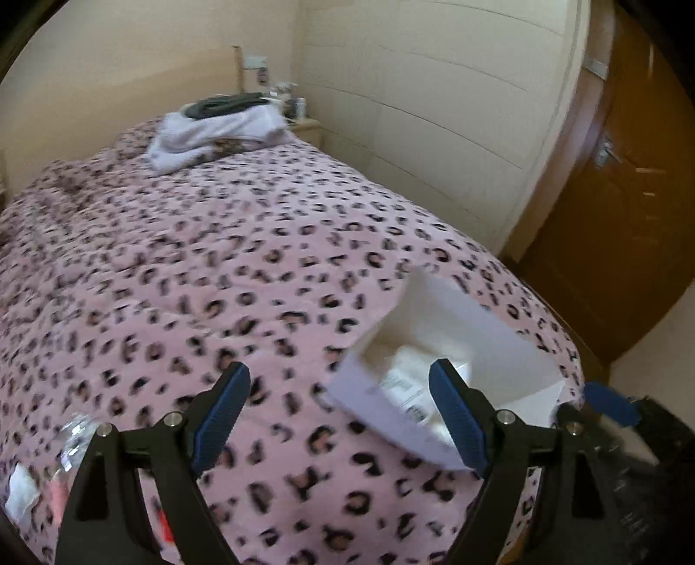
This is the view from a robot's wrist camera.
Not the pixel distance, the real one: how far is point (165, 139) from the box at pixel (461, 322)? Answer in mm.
about 945 mm

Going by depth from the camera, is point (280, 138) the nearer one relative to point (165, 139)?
no

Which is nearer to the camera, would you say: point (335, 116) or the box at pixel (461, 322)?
the box at pixel (461, 322)

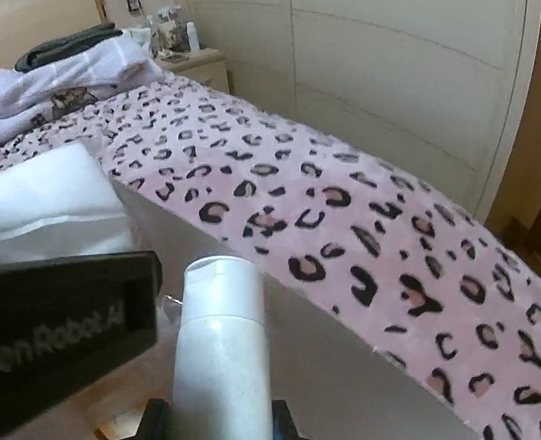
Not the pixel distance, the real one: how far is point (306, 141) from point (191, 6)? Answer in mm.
about 1533 mm

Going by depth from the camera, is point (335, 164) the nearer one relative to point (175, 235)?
no

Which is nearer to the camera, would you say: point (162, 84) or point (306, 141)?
point (306, 141)

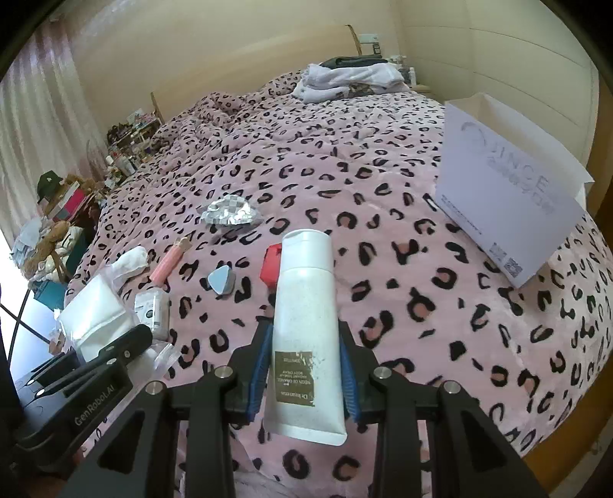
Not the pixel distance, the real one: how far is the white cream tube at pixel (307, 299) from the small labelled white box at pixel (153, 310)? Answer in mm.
about 317 mm

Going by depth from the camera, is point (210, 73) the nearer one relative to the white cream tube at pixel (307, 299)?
no

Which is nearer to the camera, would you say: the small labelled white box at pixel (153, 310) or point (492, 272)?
point (492, 272)

